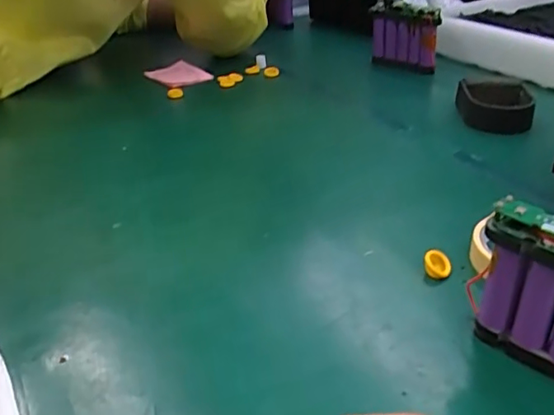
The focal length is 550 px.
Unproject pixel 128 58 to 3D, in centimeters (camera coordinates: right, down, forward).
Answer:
(-25.2, -25.2, 93.5)

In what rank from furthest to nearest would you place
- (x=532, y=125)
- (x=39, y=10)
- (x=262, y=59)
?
(x=262, y=59)
(x=39, y=10)
(x=532, y=125)

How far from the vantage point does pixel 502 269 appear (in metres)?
0.322

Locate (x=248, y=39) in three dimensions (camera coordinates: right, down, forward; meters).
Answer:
(-0.046, -0.273, 0.899)

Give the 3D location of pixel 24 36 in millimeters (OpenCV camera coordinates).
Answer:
(-360, -244, 788)

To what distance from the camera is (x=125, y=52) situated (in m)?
0.938

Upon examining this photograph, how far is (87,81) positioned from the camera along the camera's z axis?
0.902 m

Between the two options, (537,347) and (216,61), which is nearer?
(537,347)

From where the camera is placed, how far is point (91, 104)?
831mm

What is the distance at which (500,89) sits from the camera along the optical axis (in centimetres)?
68.0

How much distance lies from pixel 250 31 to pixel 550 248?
2.239 ft

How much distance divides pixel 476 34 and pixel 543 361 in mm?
620

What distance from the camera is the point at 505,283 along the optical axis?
0.324m

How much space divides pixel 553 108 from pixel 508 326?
0.464 metres

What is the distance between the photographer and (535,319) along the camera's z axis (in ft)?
1.054

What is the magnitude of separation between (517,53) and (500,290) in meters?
0.609

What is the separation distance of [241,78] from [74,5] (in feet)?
0.860

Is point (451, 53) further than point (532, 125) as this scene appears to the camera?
Yes

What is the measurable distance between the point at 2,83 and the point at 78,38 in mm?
139

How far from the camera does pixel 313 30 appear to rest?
1.185m

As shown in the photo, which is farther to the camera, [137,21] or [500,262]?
[137,21]

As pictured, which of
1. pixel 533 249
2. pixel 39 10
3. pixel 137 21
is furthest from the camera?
pixel 137 21

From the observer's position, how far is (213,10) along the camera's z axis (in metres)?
0.780
